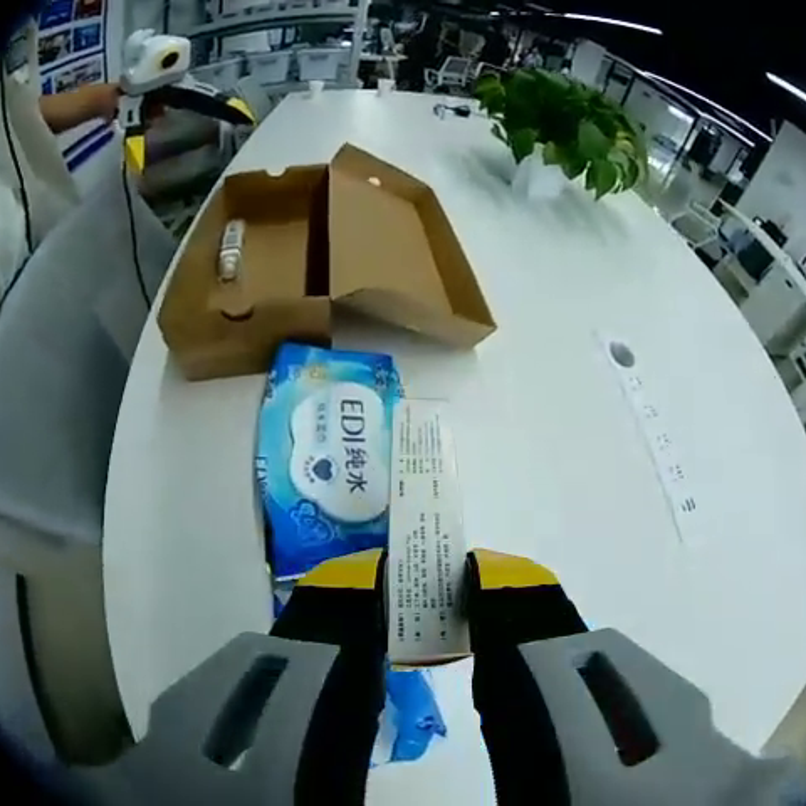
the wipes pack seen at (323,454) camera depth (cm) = 24.0
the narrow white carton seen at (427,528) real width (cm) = 2.7
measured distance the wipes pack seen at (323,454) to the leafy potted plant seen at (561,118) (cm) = 64.7
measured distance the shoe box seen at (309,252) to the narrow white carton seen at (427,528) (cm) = 40.4
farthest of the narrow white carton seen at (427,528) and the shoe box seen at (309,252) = shoe box
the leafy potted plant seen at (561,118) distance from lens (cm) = 44.6
